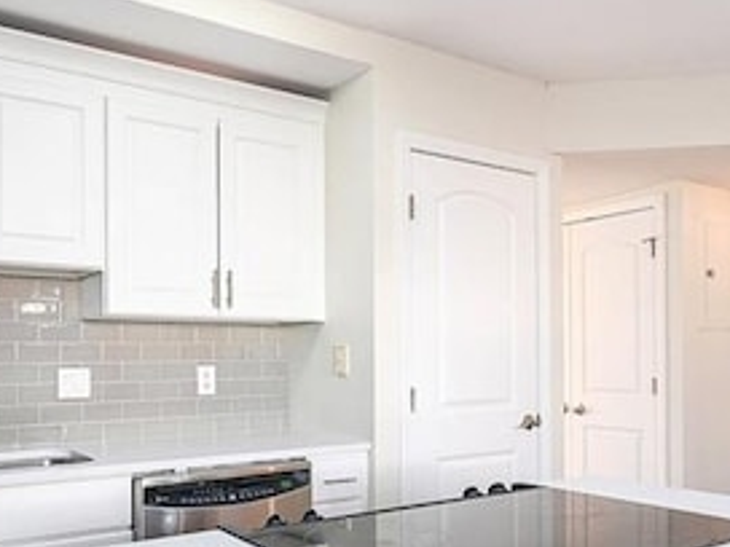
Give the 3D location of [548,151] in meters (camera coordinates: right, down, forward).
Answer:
(0.87, -0.56, 3.75)

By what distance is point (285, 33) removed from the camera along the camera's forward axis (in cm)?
295

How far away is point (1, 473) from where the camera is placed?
2363mm

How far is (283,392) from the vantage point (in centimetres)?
353

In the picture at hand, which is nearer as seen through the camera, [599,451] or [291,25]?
[291,25]

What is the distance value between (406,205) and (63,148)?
1.24m

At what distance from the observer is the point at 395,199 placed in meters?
3.19

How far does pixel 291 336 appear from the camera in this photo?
3534 millimetres

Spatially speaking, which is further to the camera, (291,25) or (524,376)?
(524,376)

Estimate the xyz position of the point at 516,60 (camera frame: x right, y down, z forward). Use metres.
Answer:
(0.65, -0.90, 3.44)

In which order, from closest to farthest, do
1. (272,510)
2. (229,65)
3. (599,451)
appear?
(272,510), (229,65), (599,451)

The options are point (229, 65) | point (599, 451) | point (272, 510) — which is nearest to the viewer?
point (272, 510)

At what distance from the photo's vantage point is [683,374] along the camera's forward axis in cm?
431

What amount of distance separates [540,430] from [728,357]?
68.8 inches

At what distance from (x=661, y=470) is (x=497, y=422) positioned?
1.44 m

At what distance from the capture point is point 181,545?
1495 millimetres

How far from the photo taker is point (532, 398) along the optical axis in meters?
3.58

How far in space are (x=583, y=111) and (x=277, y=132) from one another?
4.78ft

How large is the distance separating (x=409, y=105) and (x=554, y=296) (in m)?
1.11

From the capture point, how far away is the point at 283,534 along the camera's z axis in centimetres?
153

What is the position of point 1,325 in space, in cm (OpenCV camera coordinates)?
(-123, 19, 290)

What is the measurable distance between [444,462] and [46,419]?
1492 mm
